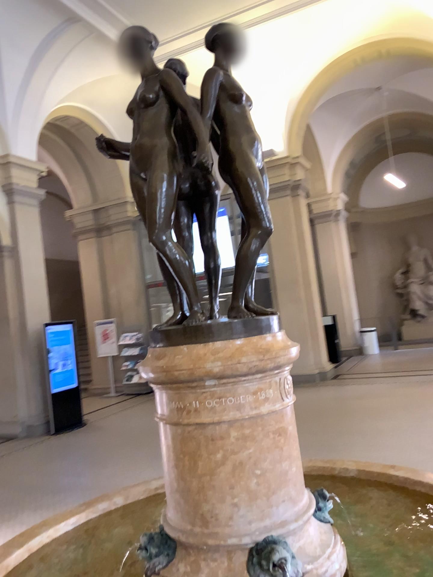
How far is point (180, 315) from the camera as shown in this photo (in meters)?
1.49

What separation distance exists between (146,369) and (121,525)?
107cm

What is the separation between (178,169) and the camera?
1551 millimetres

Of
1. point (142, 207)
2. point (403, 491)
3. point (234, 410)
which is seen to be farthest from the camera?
point (403, 491)

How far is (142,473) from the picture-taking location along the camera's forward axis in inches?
97.4

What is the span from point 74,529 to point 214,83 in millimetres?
1872

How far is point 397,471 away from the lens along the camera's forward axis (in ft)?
6.80

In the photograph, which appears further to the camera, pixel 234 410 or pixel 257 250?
pixel 257 250

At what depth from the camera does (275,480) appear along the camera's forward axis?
55.0 inches

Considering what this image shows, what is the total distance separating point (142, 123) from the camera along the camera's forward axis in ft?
4.92

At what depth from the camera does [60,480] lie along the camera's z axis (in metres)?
2.42

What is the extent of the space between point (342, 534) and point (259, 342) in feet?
3.09

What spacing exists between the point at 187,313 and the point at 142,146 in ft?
1.76

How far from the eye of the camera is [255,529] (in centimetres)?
135

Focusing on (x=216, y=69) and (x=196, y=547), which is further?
(x=216, y=69)

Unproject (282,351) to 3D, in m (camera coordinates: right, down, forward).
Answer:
(0.19, 0.19, 1.44)

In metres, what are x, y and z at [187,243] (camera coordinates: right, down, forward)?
(-0.10, -0.15, 1.64)

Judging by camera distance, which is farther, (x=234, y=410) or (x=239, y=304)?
(x=239, y=304)

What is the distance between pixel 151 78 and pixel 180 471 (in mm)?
1210

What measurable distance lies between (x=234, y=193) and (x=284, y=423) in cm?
72

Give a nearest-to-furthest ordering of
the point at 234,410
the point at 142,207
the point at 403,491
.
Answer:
the point at 234,410 → the point at 142,207 → the point at 403,491

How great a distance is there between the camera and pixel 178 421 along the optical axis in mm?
1420

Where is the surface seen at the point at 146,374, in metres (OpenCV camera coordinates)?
(-0.22, 0.27, 1.49)
